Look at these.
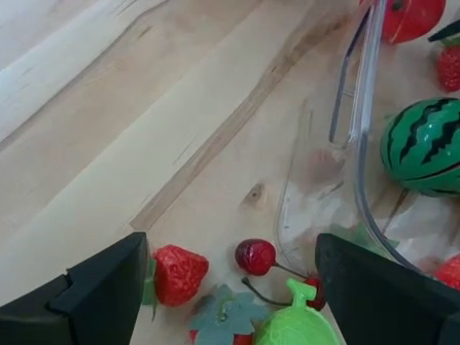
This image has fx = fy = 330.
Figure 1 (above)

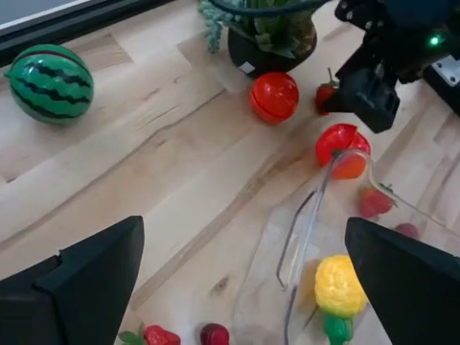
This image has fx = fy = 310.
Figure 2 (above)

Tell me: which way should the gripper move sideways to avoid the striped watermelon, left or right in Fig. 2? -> Right
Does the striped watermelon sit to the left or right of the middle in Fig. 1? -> Right
